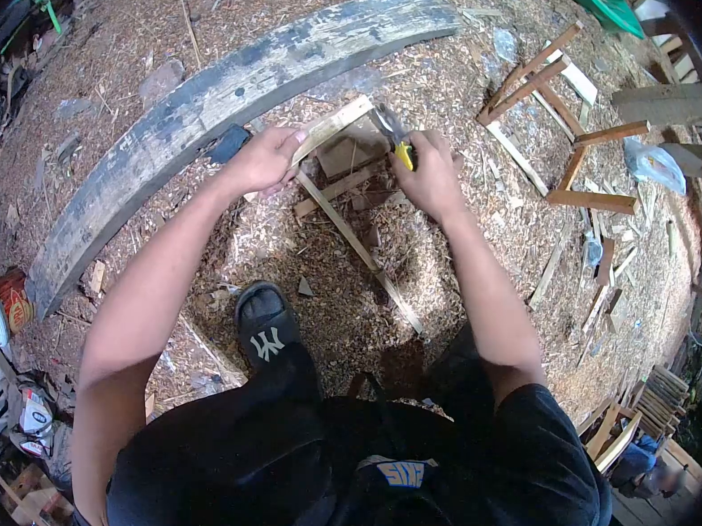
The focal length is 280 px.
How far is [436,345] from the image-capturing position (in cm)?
53.6

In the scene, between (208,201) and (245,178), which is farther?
(245,178)

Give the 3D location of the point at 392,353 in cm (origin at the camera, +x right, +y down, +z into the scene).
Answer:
(8.2, 17.5, 51.1)

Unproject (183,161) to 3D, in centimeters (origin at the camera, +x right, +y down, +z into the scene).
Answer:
(-28.2, -17.6, 38.0)

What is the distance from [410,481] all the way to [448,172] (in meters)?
0.367

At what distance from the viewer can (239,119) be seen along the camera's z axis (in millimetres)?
373

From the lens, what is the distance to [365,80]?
0.417 m

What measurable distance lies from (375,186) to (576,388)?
990 millimetres

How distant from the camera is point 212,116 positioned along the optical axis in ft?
1.096

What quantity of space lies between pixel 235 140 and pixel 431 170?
30.6 centimetres

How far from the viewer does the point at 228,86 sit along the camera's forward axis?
32.5cm

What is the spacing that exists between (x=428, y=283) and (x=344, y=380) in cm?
25.1

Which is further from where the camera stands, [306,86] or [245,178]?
[306,86]

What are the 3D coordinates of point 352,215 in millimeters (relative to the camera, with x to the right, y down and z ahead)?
(2, -79, 451)

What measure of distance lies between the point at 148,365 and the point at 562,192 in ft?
2.322

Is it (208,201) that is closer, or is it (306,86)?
(208,201)

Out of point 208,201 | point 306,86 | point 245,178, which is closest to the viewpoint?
point 208,201

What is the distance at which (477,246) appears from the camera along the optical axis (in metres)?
0.323

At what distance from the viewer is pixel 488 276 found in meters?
0.312

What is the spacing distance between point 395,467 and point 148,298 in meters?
0.281

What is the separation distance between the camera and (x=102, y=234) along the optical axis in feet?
1.216

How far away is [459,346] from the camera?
1.740ft

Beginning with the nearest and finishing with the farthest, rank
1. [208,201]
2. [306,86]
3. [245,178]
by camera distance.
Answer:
[208,201] → [245,178] → [306,86]
